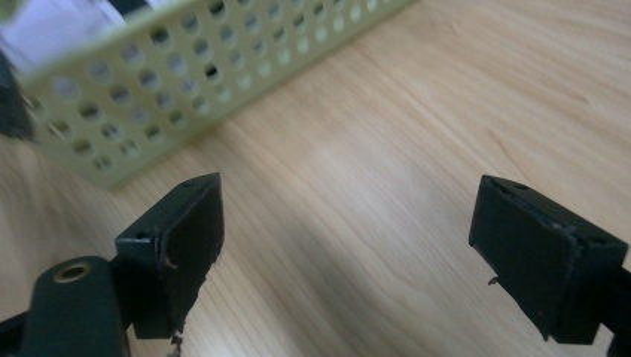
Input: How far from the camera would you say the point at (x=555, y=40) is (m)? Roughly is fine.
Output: It's roughly 0.21 meters from the lens.
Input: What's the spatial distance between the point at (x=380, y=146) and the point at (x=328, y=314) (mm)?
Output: Close to 95 millimeters.
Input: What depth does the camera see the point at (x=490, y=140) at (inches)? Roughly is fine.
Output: Close to 7 inches.
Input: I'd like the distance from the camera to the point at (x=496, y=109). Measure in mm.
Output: It's 191 millimeters away.
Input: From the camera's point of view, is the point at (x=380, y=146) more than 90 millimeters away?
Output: yes
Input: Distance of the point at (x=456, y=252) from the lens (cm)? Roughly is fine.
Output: Estimated at 15 centimeters.
